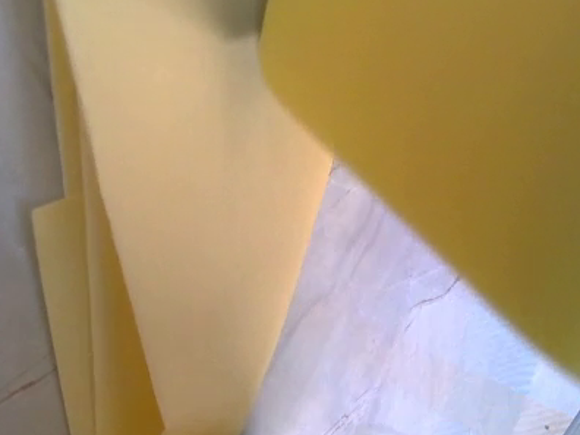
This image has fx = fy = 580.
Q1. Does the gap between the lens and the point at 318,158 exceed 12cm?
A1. No.

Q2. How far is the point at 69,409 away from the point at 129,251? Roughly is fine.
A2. 2cm.

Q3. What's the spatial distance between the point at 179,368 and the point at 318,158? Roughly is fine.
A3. 3cm.

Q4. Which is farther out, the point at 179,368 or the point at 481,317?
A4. The point at 481,317.

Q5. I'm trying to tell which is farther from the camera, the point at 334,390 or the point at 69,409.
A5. The point at 334,390.

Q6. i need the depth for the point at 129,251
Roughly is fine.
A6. 6cm.

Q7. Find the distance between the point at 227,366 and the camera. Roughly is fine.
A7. 8cm.

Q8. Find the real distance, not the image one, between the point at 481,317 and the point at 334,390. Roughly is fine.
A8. 8cm.

